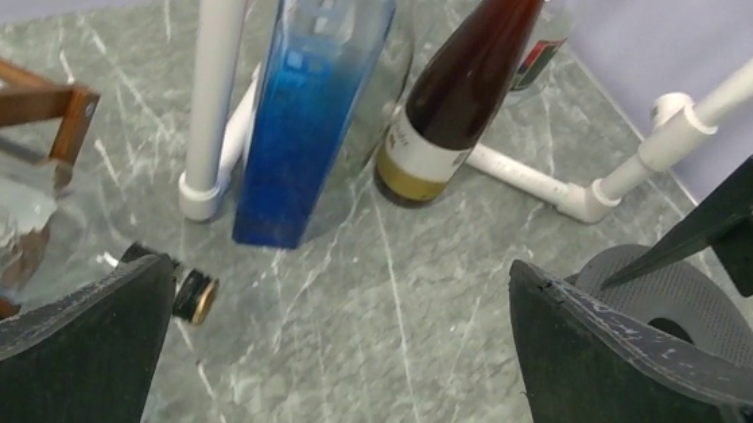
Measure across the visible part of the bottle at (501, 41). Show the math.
Physical span ≈ 4.8 cm
Edge pixels: (466, 19), (522, 54)
Span in pixels = sqrt((522 - 466)^2 + (54 - 19)^2) = 66 px
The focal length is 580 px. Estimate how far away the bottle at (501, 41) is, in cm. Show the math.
Depth = focal length * physical span / span in pixels = 580 * 4.8 / 66 = 42.2 cm
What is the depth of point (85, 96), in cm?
34.8
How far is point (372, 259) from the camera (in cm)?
53.7
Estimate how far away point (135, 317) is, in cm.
12.6
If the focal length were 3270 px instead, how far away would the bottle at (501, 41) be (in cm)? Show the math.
Depth = focal length * physical span / span in pixels = 3270 * 4.8 / 66 = 237.8 cm
